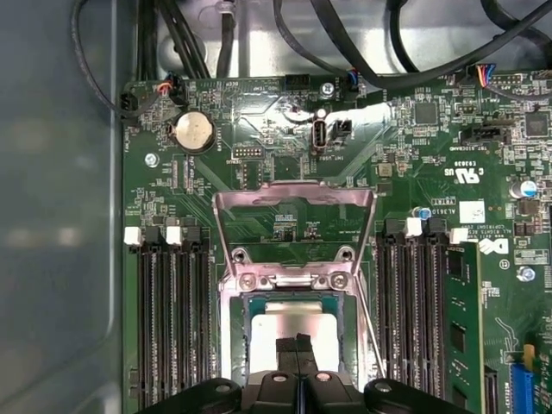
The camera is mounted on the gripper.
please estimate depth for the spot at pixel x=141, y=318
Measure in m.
~0.177 m
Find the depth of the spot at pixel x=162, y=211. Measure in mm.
~182 mm
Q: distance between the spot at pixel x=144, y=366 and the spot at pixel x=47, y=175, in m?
~0.107 m
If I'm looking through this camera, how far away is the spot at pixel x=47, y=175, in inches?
~5.1 in
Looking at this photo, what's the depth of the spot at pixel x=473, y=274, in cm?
~14.8 cm
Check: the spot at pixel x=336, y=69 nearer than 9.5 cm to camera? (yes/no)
no
